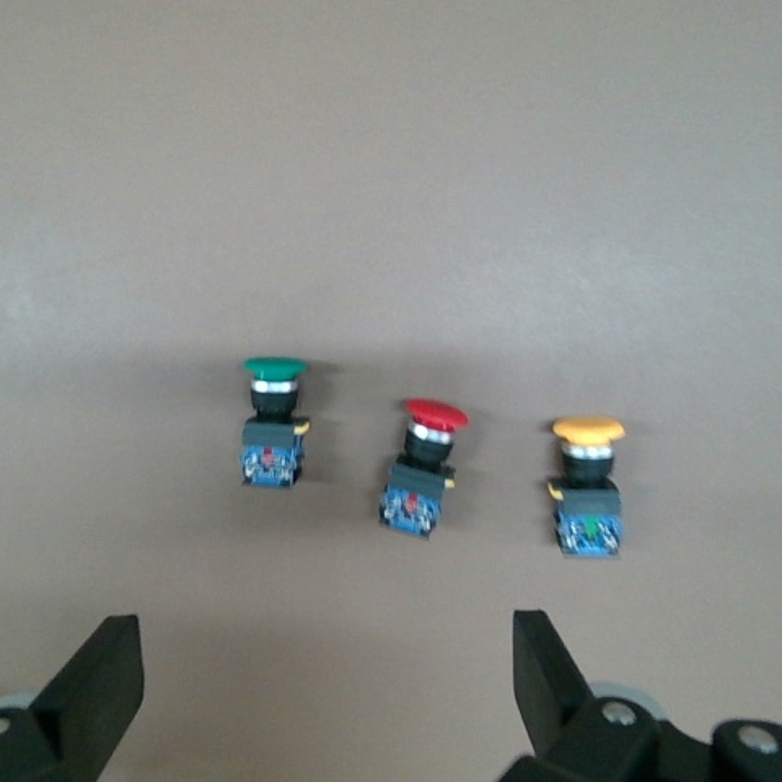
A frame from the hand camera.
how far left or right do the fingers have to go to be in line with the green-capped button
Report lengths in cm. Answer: 4.6 cm to the left
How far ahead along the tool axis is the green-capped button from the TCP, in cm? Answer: 22.0 cm
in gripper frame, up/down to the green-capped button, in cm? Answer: 5.0 cm up
